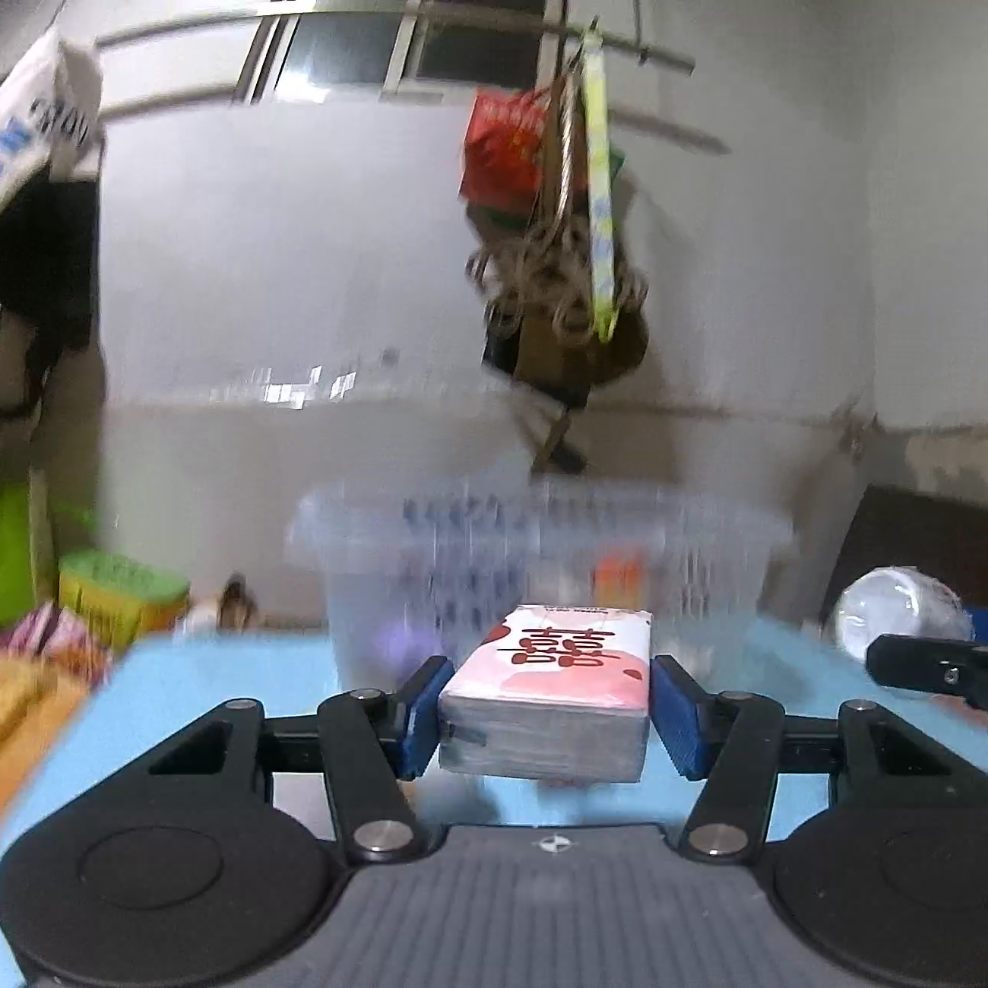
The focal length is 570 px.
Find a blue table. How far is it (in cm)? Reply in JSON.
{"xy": [193, 685], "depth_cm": 32.6}
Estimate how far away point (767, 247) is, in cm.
115.8
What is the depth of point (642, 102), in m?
1.02
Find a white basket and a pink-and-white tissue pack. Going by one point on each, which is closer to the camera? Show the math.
White basket: pixel (535, 555), depth: about 25.1 cm
Pink-and-white tissue pack: pixel (554, 688), depth: about 12.6 cm
Depths: 12.6 < 25.1
Closer to the camera: pink-and-white tissue pack
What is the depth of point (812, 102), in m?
1.10
